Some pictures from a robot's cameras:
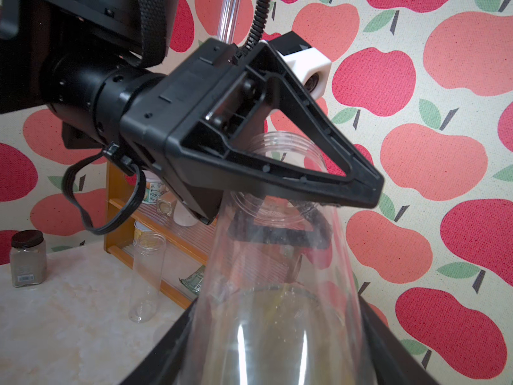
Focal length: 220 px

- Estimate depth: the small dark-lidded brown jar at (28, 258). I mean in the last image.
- Close to 48.9 cm.
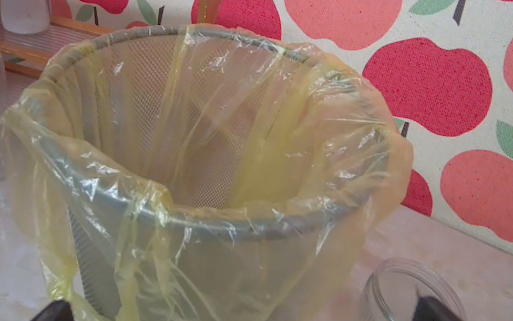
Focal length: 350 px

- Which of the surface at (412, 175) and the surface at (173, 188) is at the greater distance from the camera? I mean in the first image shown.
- The surface at (412, 175) is deeper.
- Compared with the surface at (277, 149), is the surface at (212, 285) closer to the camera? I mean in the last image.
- Yes
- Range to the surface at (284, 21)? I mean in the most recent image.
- It's roughly 60.5 cm from the lens.
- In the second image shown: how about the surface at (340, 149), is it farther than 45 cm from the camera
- No
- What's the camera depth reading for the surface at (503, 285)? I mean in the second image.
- The depth is 54.1 cm.
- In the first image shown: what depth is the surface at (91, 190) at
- It's roughly 65.7 cm from the lens.
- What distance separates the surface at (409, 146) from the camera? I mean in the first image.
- Looks like 44.6 cm.
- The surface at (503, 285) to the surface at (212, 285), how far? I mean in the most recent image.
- About 54.1 cm, straight-line.
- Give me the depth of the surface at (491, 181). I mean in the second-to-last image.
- I'd estimate 37.1 cm.
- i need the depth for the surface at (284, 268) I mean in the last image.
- 16.9 cm, roughly.
